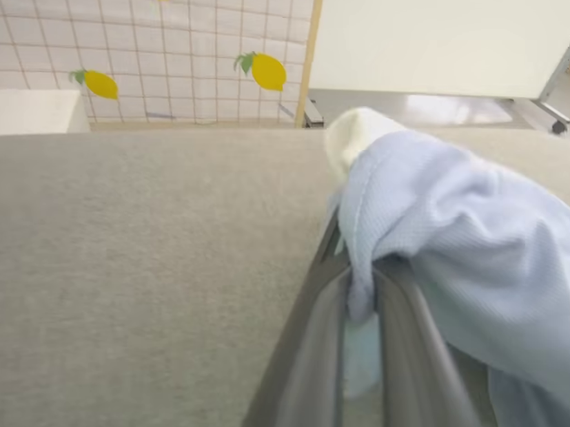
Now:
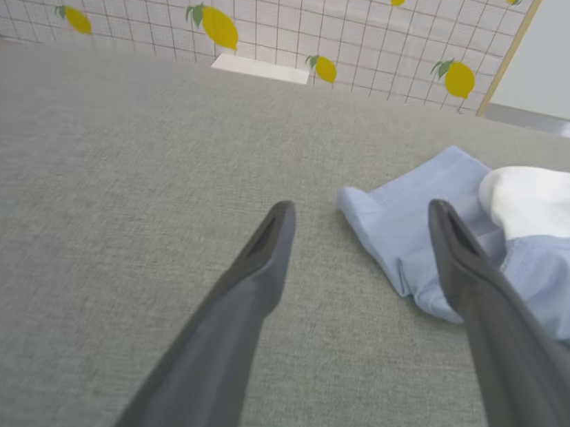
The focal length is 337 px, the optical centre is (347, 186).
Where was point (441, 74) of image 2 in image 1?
[246, 69]
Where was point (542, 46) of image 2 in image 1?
[349, 25]
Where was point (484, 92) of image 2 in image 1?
[298, 82]
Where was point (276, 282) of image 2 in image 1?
moved
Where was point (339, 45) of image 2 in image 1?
[108, 53]
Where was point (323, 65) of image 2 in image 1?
[96, 80]
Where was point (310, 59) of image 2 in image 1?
[75, 75]
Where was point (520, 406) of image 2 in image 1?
on the gripper
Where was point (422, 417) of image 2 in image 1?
out of view
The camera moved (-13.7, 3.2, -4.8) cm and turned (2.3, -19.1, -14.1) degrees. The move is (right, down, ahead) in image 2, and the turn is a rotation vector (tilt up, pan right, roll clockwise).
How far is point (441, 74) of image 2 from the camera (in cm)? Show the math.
Match in image 1: (246, 69)
Lens distortion: small
Corrected for the turn = (246, 69) rotated by (-2.3, 19.1, 14.1) degrees = (389, 80)
Shift in x = 389 - 441 = -52 px
Pixels from centre = 389 - 347 = 42 px
Depth = (focal length × move right - pixels from centre × move ahead) / shift = (337 × (-13.7) - 42 × (-4.8)) / (-52) = (-4616.9 - (-201.6)) / (-52) = -4415.3 / (-52) = 84.9 cm
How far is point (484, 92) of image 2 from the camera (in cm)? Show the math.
Match in image 1: (298, 82)
Lens distortion: small
Corrected for the turn = (298, 82) rotated by (-2.3, 19.1, 14.1) degrees = (436, 100)
Shift in x = 436 - 484 = -48 px
Pixels from centre = 436 - 347 = 89 px
Depth = (focal length × move right - pixels from centre × move ahead) / shift = (337 × (-13.7) - 89 × (-4.8)) / (-48) = (-4616.9 - (-427.2)) / (-48) = -4189.7 / (-48) = 87.3 cm
